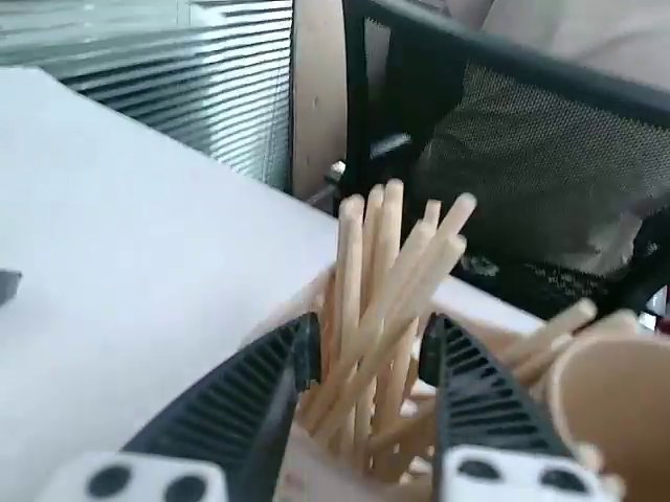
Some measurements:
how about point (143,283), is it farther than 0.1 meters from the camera Yes
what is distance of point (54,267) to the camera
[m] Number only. 0.308
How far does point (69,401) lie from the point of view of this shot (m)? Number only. 0.246
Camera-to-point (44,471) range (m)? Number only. 0.219
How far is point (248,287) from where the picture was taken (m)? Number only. 0.329
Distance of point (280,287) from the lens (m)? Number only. 0.336
